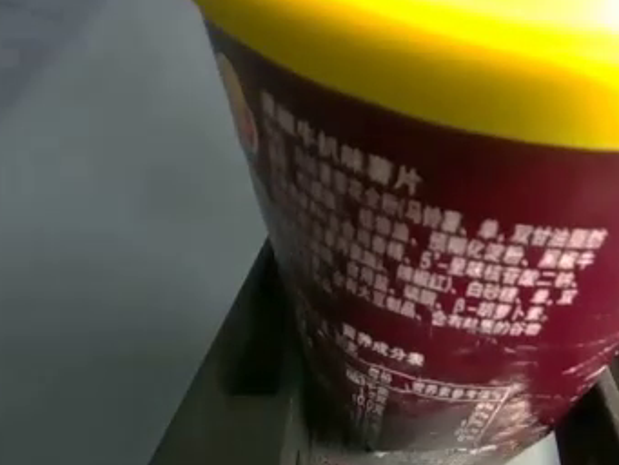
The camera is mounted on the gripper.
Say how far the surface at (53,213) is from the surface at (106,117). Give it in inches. 2.4 in.
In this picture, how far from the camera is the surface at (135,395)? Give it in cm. 22.6 cm.
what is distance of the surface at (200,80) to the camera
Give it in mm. 323 mm.
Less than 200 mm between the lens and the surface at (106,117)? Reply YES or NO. NO.
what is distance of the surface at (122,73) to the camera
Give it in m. 0.324 m.
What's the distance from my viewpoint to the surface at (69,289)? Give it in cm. 24.9 cm.
